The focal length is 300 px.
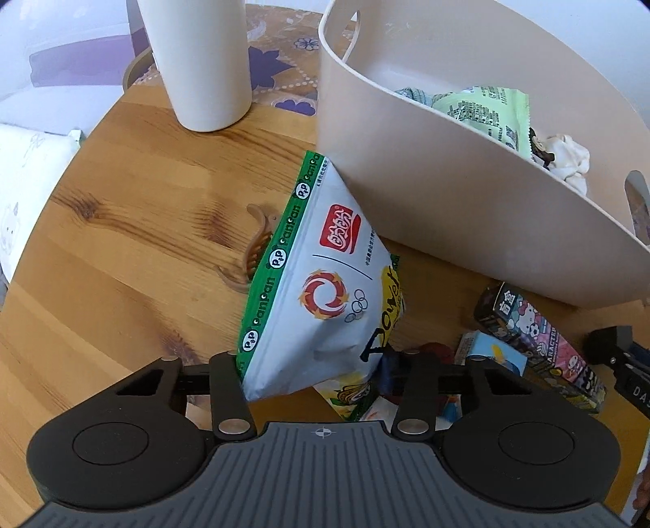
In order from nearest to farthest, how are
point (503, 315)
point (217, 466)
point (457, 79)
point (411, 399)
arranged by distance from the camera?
point (217, 466) → point (411, 399) → point (503, 315) → point (457, 79)

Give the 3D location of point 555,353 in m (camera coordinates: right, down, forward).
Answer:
(0.158, 0.052, 0.161)

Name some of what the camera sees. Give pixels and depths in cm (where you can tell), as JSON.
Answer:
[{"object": "Hello Kitty box", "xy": [536, 341], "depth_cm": 16.0}, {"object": "wooden table", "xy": [122, 260]}, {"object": "white cylinder", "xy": [199, 61]}, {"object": "beige bin", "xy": [438, 195]}]

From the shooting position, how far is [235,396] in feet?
0.249

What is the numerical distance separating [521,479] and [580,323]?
23.6 centimetres

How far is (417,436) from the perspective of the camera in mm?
59

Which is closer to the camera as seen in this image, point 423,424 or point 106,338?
point 423,424

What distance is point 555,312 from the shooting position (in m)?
0.191

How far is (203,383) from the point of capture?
92mm

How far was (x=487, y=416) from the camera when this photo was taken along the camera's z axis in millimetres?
61

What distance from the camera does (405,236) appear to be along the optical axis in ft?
0.573

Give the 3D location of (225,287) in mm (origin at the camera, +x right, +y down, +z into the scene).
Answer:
(-63, 6, 178)

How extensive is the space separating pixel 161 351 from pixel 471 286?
8.08 inches

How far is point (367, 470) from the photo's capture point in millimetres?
50

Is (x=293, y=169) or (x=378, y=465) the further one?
(x=293, y=169)

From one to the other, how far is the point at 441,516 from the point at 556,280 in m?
0.189

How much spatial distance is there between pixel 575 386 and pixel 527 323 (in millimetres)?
80

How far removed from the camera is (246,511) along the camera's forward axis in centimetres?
3.9
